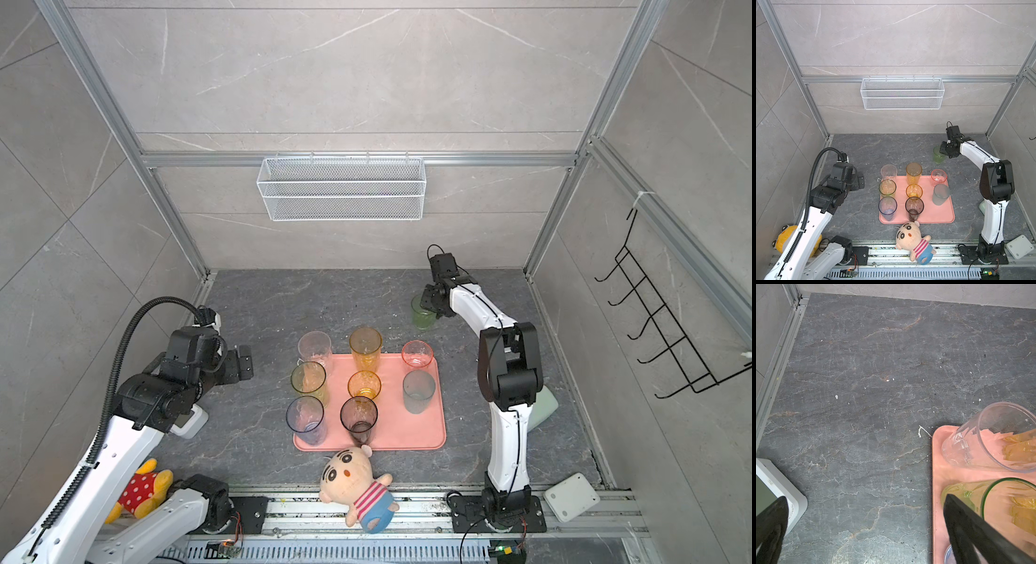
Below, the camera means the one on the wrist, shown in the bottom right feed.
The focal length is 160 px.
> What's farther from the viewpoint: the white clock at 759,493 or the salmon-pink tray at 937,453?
The salmon-pink tray is more distant.
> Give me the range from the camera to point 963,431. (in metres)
It's roughly 0.253 m from the lens.
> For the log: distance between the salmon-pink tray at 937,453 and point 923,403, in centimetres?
Around 10.9 cm.
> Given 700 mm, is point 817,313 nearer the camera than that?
Yes
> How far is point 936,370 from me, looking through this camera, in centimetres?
41.1 cm from the camera.
